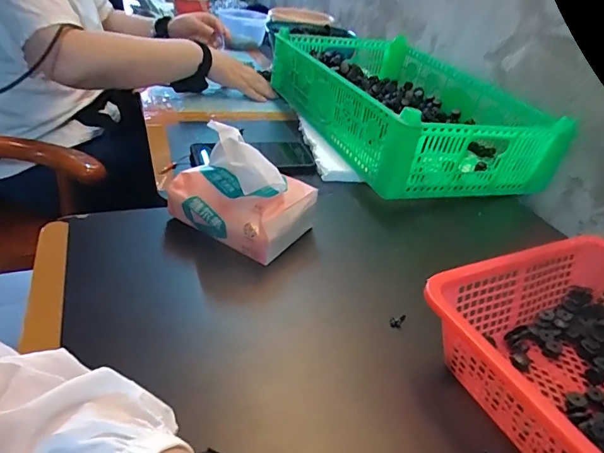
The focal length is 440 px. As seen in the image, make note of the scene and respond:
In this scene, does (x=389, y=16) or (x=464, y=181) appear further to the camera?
(x=389, y=16)

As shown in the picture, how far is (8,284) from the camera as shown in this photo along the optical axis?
82.9 centimetres

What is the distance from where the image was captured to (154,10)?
4.170 ft

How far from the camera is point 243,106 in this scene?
0.869 meters

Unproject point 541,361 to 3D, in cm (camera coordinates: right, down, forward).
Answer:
(20.3, 11.4, 37.3)

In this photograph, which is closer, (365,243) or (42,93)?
(365,243)

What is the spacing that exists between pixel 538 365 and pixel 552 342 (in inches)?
1.15

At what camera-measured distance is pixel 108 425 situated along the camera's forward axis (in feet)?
0.715

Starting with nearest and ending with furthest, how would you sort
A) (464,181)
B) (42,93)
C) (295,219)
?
(295,219)
(464,181)
(42,93)

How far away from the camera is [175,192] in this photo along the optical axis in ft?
1.518

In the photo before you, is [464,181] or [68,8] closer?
[464,181]

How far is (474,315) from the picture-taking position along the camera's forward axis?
1.213ft

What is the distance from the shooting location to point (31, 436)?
0.697ft

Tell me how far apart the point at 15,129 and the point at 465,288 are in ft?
2.852

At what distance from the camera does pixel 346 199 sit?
0.582 metres

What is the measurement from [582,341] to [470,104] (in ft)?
1.642

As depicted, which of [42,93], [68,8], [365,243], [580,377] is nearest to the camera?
[580,377]

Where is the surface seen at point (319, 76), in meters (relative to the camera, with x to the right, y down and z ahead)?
(0.029, -0.246, 0.723)

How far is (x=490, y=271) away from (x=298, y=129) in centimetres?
46.7

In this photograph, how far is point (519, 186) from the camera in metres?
0.640

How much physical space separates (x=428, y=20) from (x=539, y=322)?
748mm

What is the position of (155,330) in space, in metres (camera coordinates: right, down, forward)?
(-0.145, 0.103, 0.434)

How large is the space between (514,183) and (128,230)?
1.708ft
